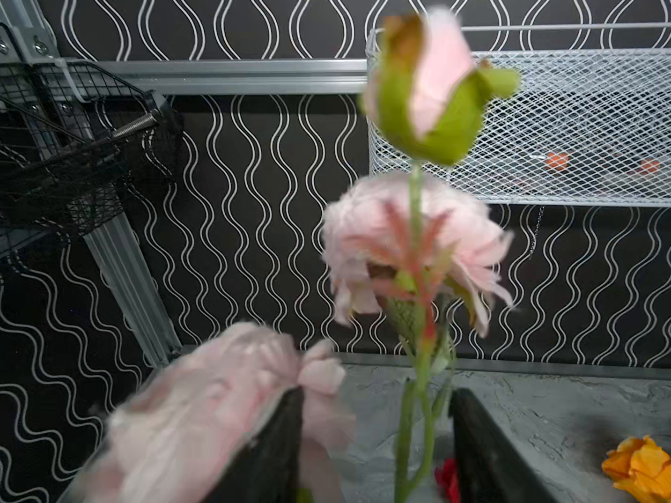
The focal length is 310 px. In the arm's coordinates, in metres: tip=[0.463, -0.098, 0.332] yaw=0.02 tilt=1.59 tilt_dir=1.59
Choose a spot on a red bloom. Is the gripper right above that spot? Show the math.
Red bloom: at (446, 485)
Where the gripper would land: below the picture
Gap right in the picture: about 0.085 m
Gap up in the picture: about 0.147 m
Picture right, in the arm's axes = (cos(yaw), sin(yaw)) = (cos(0.02), sin(0.02)) = (1.000, 0.020)
Picture up, in the arm's axes = (-sin(yaw), cos(yaw)) = (-0.020, 1.000)
Move = gap right * picture right + gap up * picture up = 0.085 * (1.000, 0.020) + 0.147 * (-0.020, 1.000) = (0.082, 0.149) m
New position = tip + move = (0.463, -0.098) + (0.082, 0.149) = (0.545, 0.051) m
Distance to move = sqrt(0.082^2 + 0.149^2) = 0.170 m
Lined up (within 0.02 m)? 0.170 >= 0.02, so no
